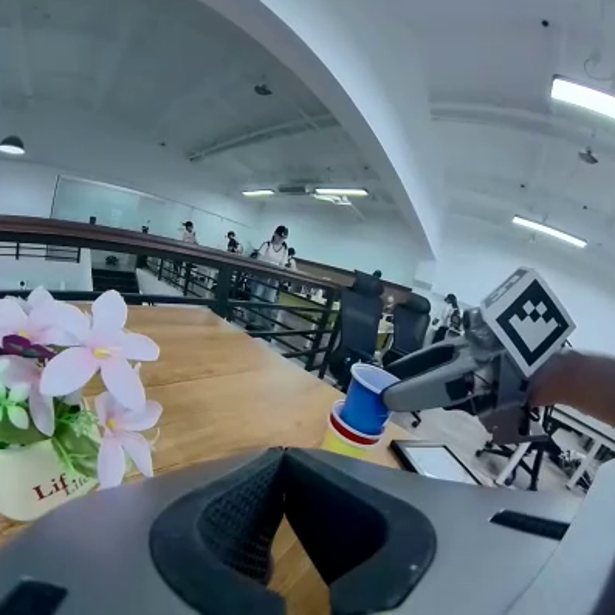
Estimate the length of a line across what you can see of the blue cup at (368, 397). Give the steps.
Real span ≈ 7.7 cm
Opposite edges: (360, 431), (376, 367)
Apparent span = sqrt((376 - 360)^2 + (431 - 367)^2) = 66 px
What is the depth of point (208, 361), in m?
0.50
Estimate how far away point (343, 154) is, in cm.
349.5
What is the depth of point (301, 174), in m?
4.79
